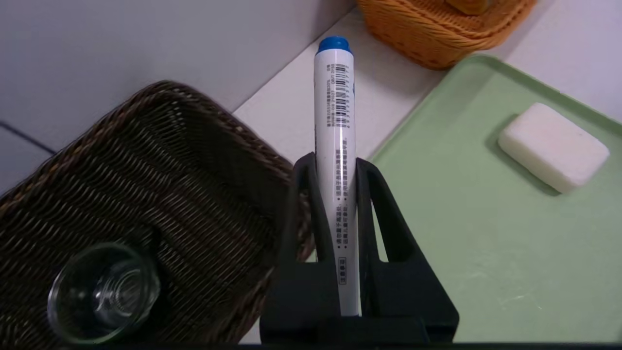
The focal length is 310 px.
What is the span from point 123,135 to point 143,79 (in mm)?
51

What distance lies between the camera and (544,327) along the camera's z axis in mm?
269

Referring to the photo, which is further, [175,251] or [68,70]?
[175,251]

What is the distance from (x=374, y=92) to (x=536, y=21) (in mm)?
245

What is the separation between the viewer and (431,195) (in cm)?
32.2

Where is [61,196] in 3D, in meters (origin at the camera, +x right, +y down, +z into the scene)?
(-0.201, 0.015, 0.250)

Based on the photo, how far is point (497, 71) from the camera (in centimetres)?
37.8

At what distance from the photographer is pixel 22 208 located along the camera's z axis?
232 millimetres

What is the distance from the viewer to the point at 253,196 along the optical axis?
29.6cm

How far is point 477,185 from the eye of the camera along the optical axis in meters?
0.32

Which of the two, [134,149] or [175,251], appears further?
[175,251]

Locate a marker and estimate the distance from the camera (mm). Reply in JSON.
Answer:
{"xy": [335, 146], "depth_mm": 112}

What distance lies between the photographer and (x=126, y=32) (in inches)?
9.06

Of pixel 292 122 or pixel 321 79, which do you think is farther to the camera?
pixel 292 122

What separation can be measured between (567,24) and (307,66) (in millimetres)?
342

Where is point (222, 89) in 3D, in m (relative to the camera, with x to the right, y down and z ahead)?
(-0.097, -0.097, 0.347)

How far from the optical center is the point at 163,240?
1.019 feet

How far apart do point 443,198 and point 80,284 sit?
0.34 metres
